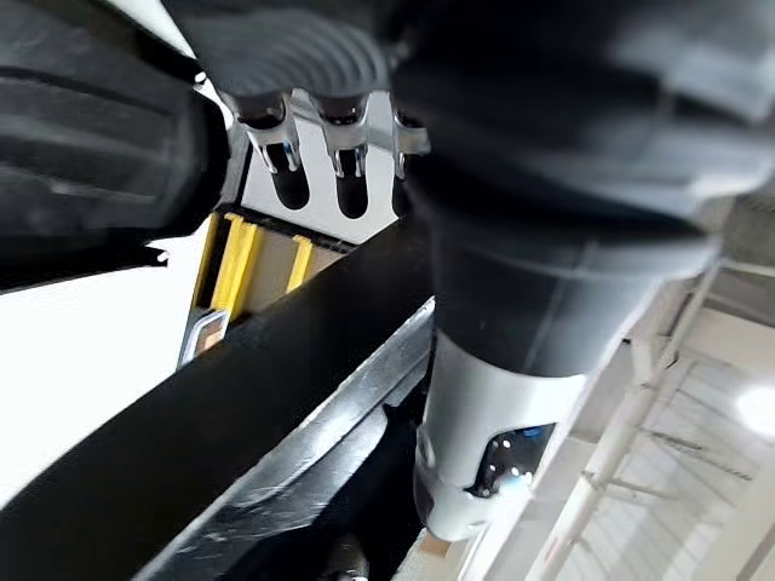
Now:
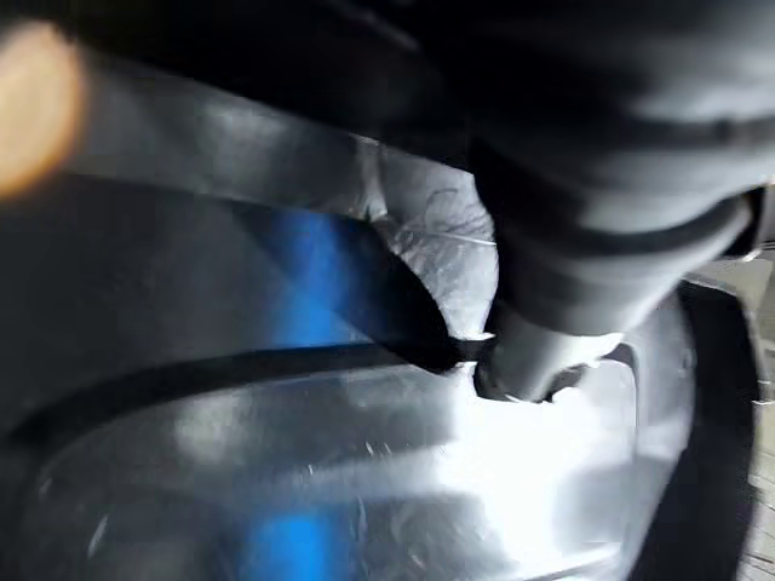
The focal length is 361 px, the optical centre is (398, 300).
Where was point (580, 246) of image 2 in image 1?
on the gripper
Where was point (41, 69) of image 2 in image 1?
out of view
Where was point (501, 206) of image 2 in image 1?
on the gripper
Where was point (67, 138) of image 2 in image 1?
out of view
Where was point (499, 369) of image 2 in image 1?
on the gripper
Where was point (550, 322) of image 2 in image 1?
on the gripper
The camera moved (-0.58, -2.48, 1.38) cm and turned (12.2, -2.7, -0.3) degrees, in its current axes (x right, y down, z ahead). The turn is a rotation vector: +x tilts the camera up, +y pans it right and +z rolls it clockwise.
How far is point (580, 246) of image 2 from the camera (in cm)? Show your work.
In image 1: it moves with the camera, so can't triangulate
Depth by eye ≈ 6.0 cm
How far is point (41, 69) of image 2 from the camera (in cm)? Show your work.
In image 1: out of view, so can't triangulate
Depth by eye ≈ 7.3 cm
